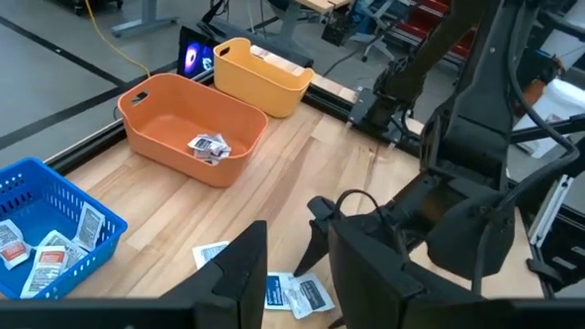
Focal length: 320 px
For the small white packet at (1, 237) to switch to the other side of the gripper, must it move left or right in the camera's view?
right
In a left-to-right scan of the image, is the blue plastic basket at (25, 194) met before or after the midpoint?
before
